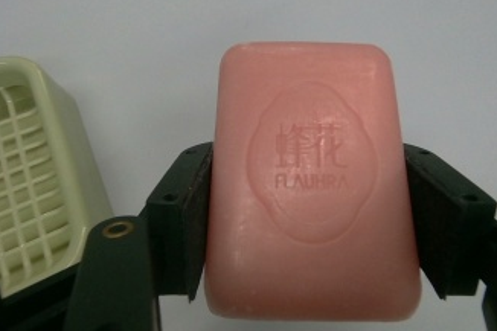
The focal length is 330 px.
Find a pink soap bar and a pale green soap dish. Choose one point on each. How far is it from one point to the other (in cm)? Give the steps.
Pink soap bar: at (313, 177), depth ≈ 8.1 cm
Pale green soap dish: at (3, 177), depth ≈ 15.6 cm
Offset across the image ≈ 13.7 cm
Depth offset = 15.6 − 8.1 = 7.5 cm
Straight-line distance = √(offset across the image² + depth offset²) = √(13.7² + 7.5²) = 15.6 cm
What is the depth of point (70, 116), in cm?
17.3
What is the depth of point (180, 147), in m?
0.185
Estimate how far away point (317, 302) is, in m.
0.074
